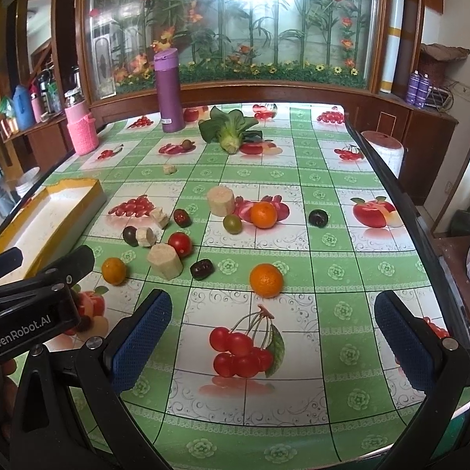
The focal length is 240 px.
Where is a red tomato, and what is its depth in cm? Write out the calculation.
Pixel: (180, 241)
Opposite edges: (172, 233), (190, 254)
Apparent size = √((190 − 172)² + (254 − 233)²) = 28 px
Physical size ≈ 3.2 cm
Depth = focal length × physical size / apparent size = 240 × 3.2 / 28 = 27.4 cm
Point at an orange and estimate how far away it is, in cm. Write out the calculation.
Pixel: (265, 278)
Opposite edges: (249, 280), (283, 280)
Apparent size = 283 − 249 = 34 px
Physical size ≈ 3.3 cm
Depth = focal length × physical size / apparent size = 240 × 3.3 / 34 = 23.3 cm
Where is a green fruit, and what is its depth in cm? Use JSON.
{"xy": [233, 223], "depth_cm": 30.1}
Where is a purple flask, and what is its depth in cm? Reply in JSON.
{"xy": [165, 62], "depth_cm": 44.3}
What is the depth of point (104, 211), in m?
0.331
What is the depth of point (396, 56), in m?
1.146
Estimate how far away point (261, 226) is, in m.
0.310
